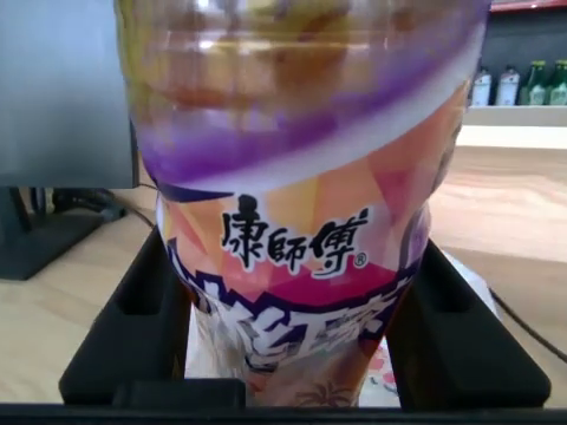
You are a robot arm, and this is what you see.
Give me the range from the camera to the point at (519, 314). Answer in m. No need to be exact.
Relative to the camera, the point at (519, 314) sits at a depth of 0.40 m.
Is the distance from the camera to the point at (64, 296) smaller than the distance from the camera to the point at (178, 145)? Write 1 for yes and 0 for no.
0
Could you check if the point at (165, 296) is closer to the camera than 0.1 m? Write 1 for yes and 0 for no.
1
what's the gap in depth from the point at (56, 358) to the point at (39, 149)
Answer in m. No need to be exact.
Compared with the point at (56, 358), the point at (39, 149) is farther from the lens by 0.15 m.
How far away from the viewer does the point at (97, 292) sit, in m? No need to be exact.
The range from the camera to the point at (97, 292) is 0.44 m.
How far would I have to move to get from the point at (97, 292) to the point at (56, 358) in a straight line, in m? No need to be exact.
A straight line from the point at (97, 292) to the point at (56, 358) would be 0.11 m long.
